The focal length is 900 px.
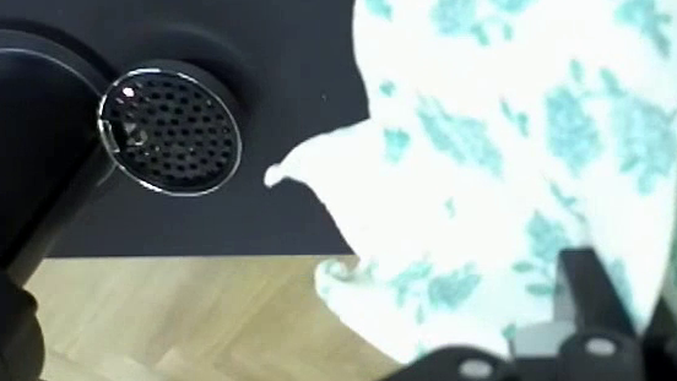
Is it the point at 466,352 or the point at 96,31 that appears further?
the point at 96,31

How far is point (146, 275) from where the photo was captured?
1.701 m

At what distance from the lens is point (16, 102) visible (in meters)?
0.570

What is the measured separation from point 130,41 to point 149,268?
1156mm

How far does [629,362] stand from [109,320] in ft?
5.714

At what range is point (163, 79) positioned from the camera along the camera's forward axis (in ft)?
1.817

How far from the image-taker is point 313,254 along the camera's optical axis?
0.652 meters

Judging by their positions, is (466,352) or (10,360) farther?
(10,360)

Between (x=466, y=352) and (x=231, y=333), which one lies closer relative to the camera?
(x=466, y=352)

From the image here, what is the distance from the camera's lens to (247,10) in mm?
554

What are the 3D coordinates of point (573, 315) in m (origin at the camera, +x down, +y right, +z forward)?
(0.020, 0.038, 0.143)

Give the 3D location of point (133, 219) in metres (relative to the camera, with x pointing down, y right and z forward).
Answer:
(0.021, -0.144, 0.662)

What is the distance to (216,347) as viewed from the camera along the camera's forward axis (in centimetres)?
178.0

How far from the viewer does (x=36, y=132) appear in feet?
1.825

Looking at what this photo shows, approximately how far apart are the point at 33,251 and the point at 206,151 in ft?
0.395

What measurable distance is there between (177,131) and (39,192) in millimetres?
90

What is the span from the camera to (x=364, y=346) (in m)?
1.713
